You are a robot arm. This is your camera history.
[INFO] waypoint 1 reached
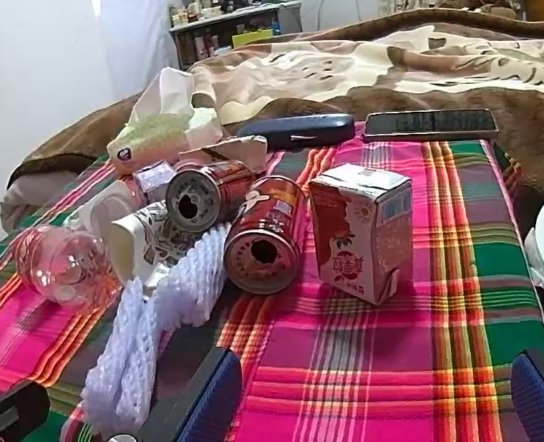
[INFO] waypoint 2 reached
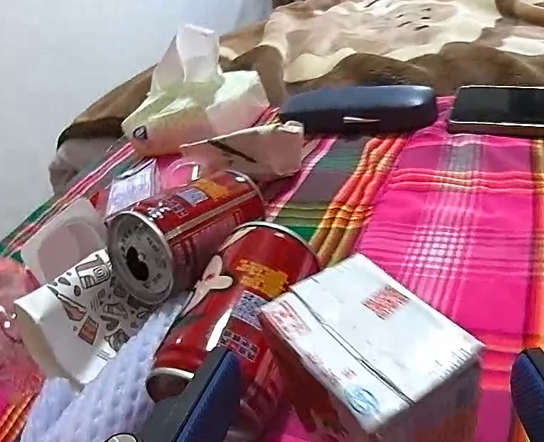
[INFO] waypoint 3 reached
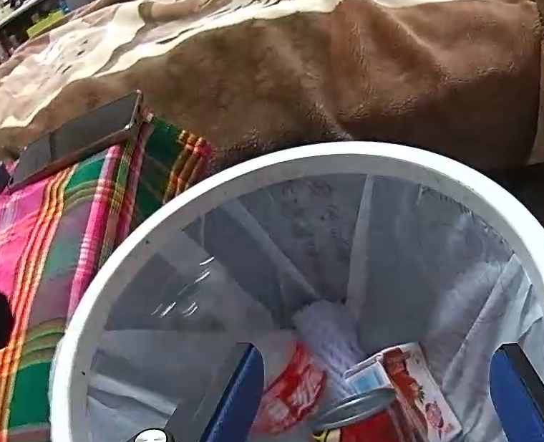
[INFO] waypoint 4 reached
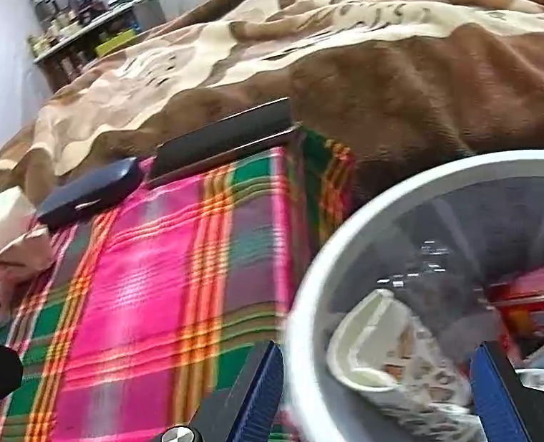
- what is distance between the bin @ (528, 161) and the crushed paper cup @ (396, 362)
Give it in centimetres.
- 15.4 cm.
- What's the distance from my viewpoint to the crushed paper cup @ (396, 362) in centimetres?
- 21.2 cm.
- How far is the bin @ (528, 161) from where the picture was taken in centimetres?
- 24.6 cm.
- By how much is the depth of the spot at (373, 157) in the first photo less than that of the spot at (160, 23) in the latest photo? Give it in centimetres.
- 196.5 cm.
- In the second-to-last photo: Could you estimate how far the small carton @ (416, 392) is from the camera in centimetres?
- 24.1 cm.
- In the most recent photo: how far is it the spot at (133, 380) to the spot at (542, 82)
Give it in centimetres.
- 59.5 cm.
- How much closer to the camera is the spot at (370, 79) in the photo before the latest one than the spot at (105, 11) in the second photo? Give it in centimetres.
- 97.8 cm.
